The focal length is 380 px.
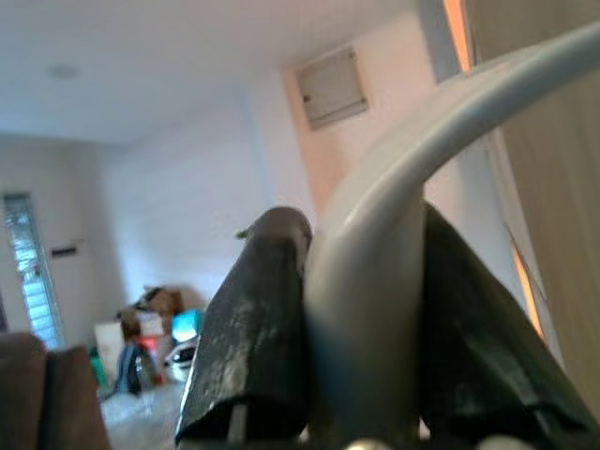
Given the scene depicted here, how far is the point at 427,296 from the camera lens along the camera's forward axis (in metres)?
0.064

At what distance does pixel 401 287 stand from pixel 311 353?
0.061ft

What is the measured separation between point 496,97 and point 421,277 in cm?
4.4

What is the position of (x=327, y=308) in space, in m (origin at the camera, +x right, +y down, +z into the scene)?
(0.005, 0.014, 0.061)

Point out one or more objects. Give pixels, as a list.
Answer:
- pale curved handle (442, 141)

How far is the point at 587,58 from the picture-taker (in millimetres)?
74

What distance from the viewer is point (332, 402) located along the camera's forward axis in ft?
0.213

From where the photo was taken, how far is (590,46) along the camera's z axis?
0.074m

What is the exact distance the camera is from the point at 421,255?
61mm

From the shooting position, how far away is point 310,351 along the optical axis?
63mm

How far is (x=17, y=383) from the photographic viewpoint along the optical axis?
84.8 centimetres

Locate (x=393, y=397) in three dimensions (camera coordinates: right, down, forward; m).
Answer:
(0.016, 0.030, 0.064)

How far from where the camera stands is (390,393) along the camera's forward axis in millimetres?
64
